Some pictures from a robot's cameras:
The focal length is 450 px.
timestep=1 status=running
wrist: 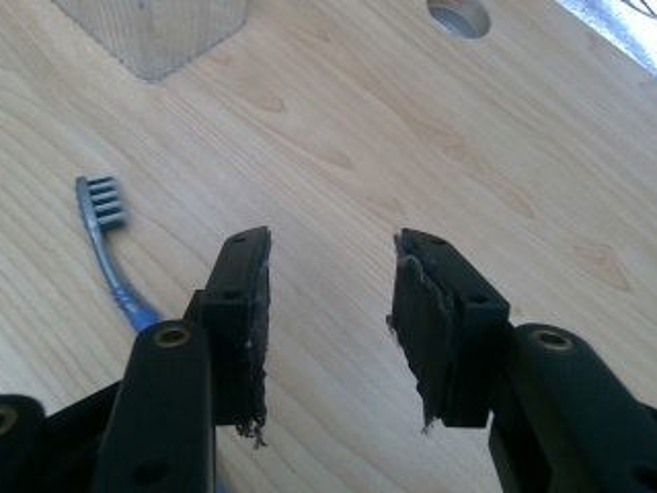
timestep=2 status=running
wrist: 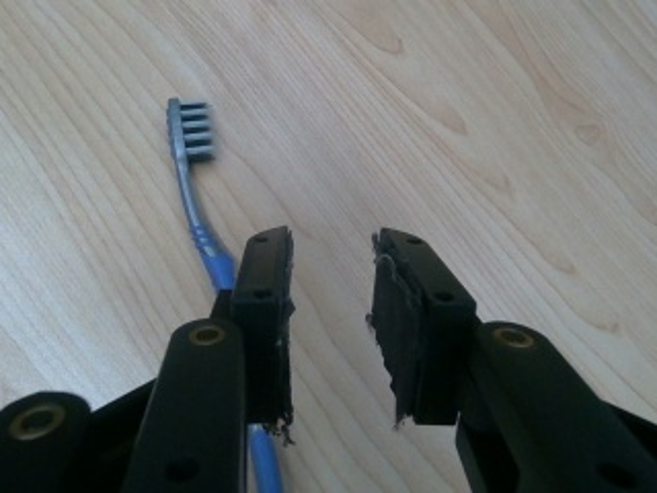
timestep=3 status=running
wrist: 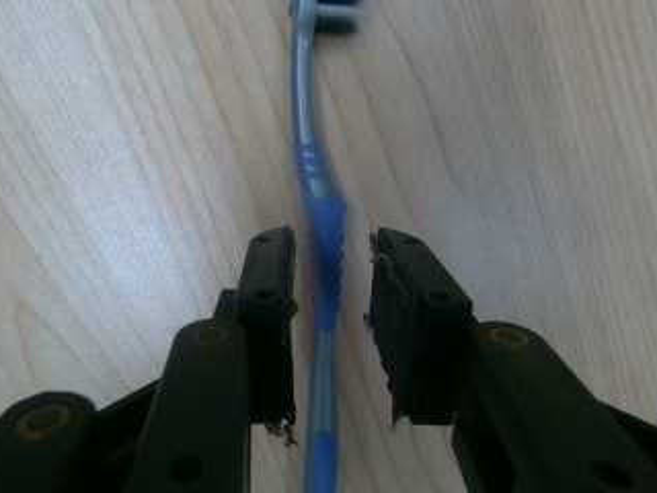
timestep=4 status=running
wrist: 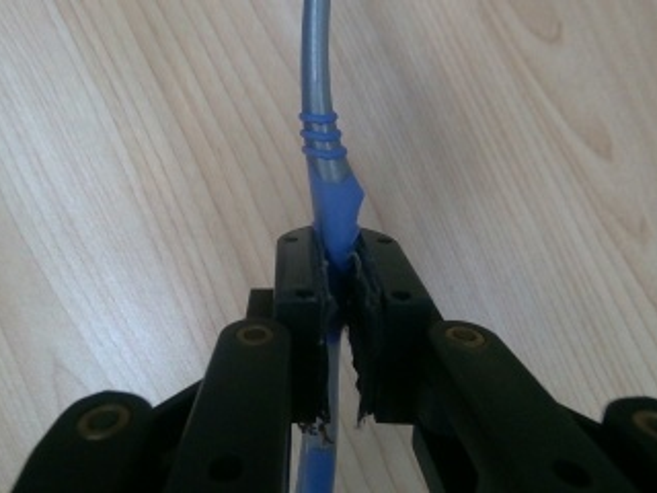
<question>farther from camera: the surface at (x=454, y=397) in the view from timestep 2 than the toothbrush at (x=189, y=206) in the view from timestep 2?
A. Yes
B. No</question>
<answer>B</answer>
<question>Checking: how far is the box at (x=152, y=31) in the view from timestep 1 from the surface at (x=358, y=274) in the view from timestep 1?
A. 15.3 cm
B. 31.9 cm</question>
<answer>A</answer>
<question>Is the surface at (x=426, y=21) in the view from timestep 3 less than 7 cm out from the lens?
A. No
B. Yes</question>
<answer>A</answer>
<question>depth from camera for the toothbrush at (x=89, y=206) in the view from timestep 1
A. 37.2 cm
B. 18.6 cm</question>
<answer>B</answer>
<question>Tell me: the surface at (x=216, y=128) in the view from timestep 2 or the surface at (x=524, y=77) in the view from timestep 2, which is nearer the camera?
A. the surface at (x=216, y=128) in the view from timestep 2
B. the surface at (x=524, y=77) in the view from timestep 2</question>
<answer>A</answer>
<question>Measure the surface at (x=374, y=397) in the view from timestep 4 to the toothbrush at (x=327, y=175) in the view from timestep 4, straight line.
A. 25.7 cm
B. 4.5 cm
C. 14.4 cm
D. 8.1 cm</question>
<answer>B</answer>
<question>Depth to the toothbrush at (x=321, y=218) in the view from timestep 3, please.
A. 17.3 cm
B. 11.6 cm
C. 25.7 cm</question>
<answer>B</answer>
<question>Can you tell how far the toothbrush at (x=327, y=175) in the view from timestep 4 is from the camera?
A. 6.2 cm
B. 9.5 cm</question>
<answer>B</answer>
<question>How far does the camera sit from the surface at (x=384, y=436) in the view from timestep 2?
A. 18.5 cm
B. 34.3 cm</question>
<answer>A</answer>
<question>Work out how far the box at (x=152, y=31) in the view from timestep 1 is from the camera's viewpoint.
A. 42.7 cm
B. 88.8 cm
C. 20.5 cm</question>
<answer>C</answer>
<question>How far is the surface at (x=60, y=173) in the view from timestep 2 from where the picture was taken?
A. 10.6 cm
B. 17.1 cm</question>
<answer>B</answer>
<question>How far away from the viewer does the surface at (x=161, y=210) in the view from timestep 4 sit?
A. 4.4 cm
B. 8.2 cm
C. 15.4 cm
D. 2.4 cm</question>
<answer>C</answer>
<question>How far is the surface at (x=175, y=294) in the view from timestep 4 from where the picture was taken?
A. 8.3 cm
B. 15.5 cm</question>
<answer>B</answer>
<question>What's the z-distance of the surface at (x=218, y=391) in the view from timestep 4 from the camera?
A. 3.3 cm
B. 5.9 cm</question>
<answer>B</answer>
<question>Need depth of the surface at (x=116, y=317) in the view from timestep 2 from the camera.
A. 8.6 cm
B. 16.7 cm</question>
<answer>B</answer>
